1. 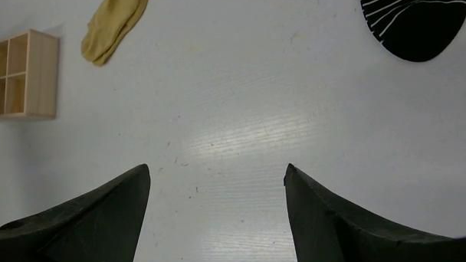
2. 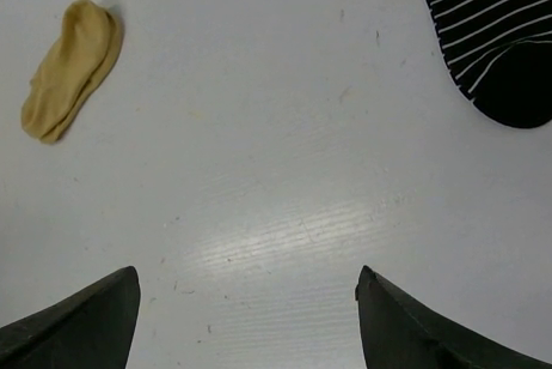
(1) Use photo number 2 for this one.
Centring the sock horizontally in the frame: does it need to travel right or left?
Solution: left
